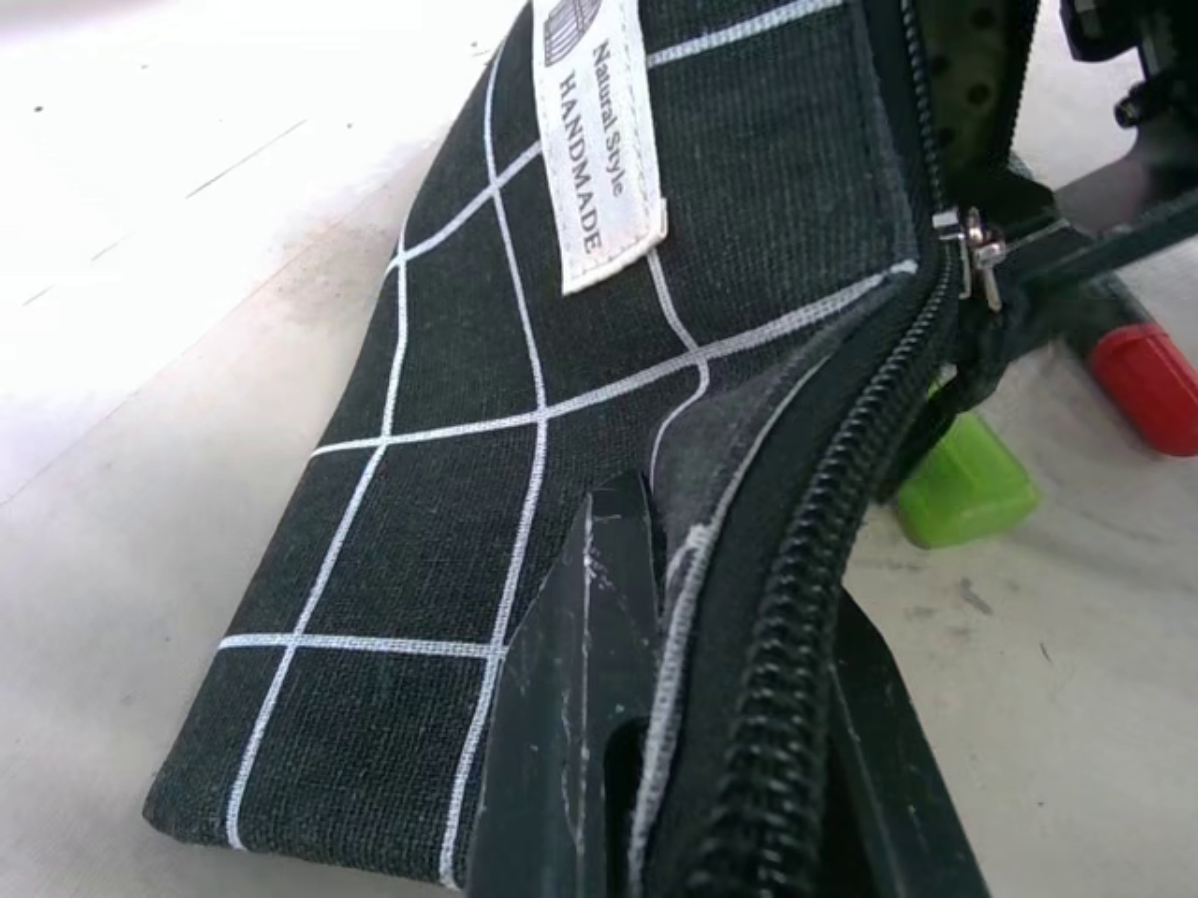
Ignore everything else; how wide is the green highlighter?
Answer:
28 mm.
